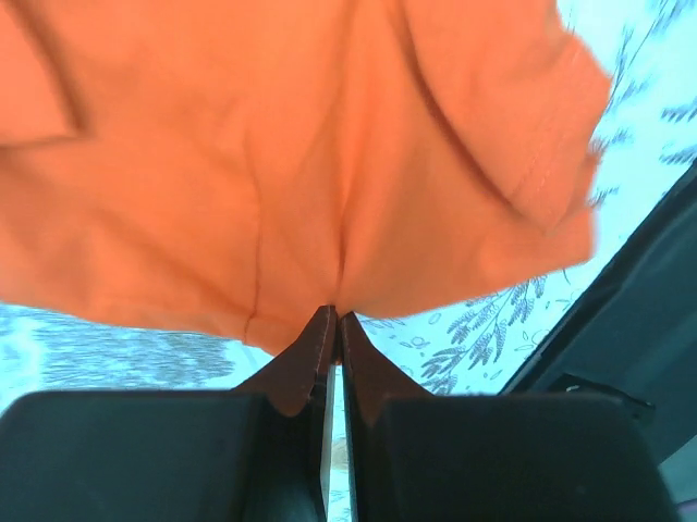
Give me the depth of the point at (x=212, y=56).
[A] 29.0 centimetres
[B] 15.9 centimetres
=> B
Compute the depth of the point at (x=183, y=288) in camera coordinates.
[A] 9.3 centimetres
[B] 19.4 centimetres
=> B
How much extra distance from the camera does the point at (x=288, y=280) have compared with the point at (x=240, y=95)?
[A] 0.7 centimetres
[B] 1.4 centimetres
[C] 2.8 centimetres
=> C
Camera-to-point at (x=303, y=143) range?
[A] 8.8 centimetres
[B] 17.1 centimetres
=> B
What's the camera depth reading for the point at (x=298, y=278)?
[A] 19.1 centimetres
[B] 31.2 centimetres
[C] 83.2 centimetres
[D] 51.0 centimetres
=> A
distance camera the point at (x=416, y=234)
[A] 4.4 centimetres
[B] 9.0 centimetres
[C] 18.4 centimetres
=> C
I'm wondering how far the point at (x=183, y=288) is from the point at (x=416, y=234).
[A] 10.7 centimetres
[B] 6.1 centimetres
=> A
